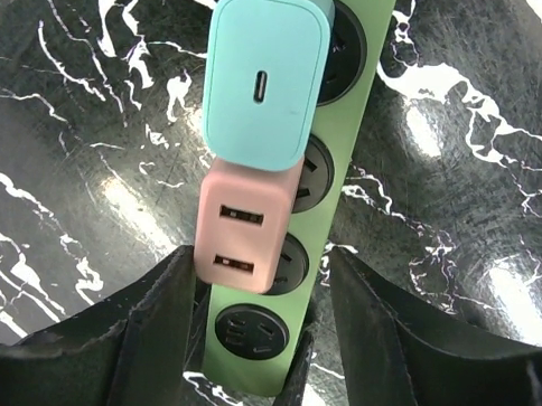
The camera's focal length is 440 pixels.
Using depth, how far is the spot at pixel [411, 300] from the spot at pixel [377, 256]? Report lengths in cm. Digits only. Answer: 12.2
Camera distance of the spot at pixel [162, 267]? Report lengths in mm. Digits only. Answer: 122
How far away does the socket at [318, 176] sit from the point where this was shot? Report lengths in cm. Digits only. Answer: 16.4
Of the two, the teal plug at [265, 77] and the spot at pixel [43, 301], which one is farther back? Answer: spot at pixel [43, 301]
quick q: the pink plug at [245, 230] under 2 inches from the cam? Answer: no
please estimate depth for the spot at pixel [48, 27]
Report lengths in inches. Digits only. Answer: 7.3
